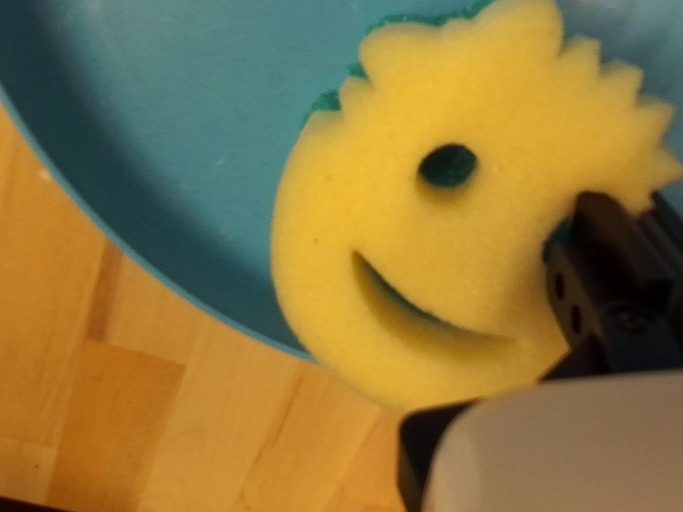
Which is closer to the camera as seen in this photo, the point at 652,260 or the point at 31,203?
the point at 652,260

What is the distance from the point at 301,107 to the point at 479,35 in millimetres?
56

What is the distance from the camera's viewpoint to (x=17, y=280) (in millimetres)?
206

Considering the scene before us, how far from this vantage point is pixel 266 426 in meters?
0.242

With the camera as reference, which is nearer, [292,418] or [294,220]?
[294,220]

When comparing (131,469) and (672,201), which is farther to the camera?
(131,469)

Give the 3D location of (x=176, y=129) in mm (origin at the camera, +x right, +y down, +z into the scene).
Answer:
(-45, -35, 177)

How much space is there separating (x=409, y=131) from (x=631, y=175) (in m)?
0.051

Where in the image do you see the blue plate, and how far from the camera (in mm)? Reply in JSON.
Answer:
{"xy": [180, 146], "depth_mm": 180}

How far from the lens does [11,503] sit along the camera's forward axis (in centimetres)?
26.0

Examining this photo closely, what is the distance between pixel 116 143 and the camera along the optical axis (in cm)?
17.5

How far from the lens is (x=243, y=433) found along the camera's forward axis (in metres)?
0.244

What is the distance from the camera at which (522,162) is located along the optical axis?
145mm

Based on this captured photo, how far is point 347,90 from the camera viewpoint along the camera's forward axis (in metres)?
0.146

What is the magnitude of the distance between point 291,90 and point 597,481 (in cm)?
13.2

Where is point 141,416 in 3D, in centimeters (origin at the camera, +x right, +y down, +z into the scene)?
(-7.3, 5.9, 23.8)

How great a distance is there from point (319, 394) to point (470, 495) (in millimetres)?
169

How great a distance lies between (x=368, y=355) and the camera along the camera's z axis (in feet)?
0.547
